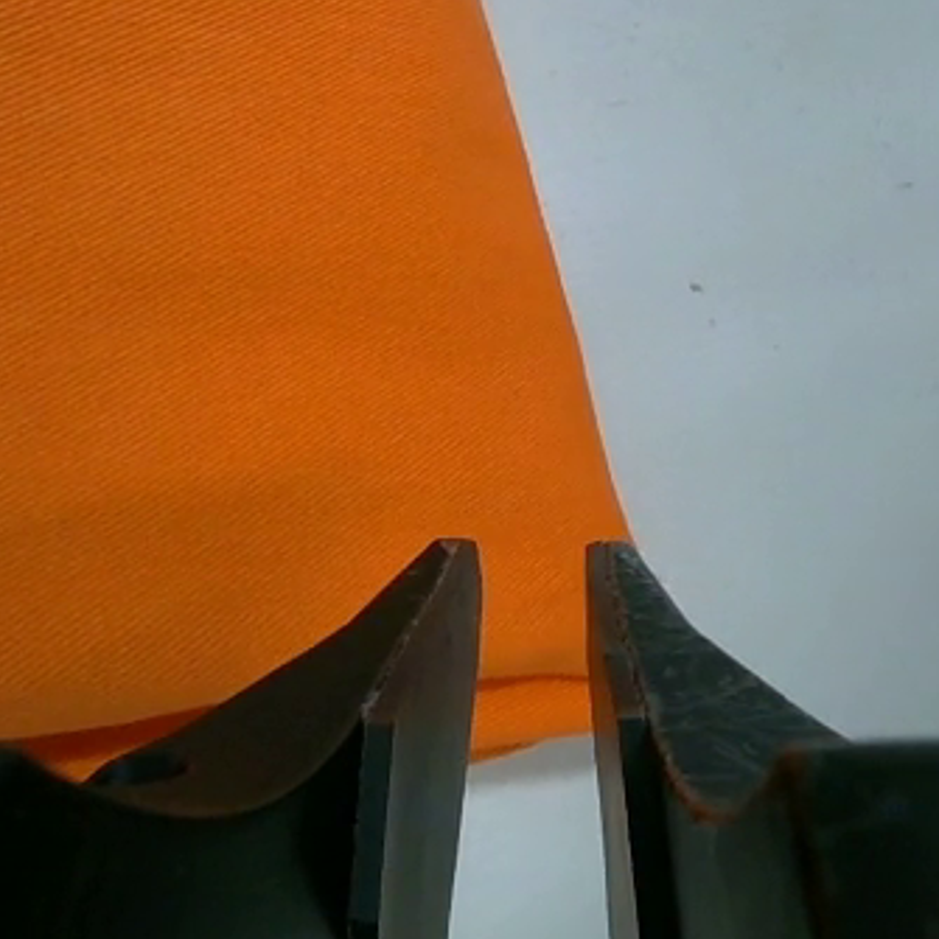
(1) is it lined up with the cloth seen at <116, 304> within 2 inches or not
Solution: No.
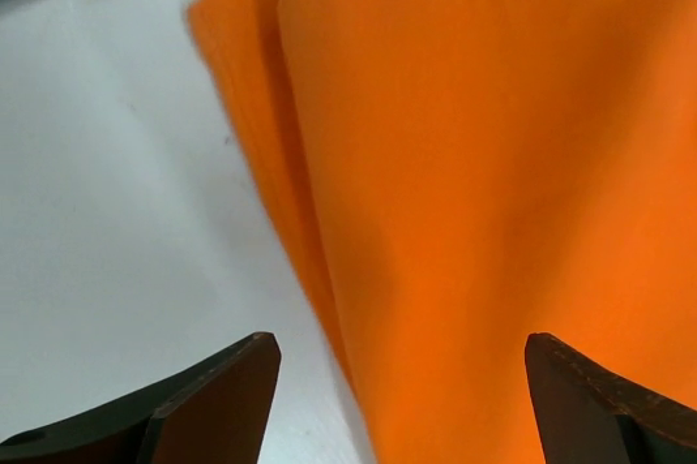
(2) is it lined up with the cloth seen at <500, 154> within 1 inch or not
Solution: No.
